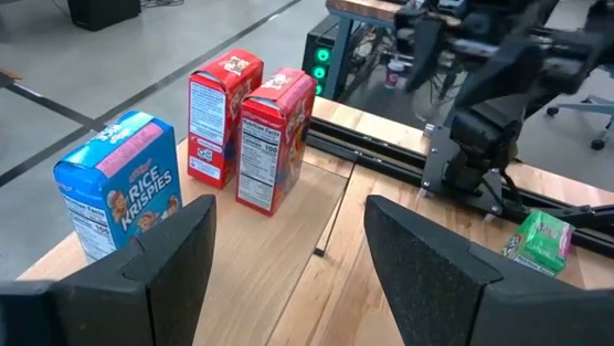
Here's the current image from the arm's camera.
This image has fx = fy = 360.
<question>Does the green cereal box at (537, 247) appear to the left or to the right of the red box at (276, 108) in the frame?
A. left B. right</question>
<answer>B</answer>
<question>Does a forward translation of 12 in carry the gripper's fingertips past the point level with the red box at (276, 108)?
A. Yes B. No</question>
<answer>A</answer>
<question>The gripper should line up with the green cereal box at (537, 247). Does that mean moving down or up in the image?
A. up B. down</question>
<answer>B</answer>
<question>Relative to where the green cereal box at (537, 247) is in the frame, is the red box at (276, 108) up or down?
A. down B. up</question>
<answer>B</answer>
